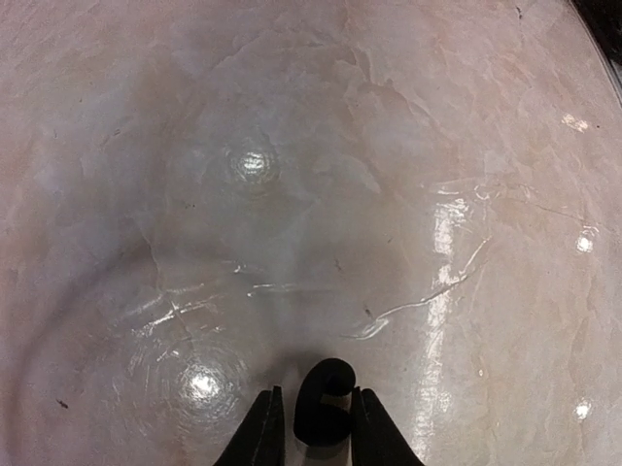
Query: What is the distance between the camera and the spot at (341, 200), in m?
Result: 0.124 meters
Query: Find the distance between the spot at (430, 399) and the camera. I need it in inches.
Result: 4.1 inches
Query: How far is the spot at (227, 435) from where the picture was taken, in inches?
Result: 3.7 inches
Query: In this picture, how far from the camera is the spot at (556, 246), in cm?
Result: 12.9 centimeters
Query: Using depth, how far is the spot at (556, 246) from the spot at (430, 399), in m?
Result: 0.091 meters
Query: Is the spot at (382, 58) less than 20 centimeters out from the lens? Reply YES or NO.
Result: YES
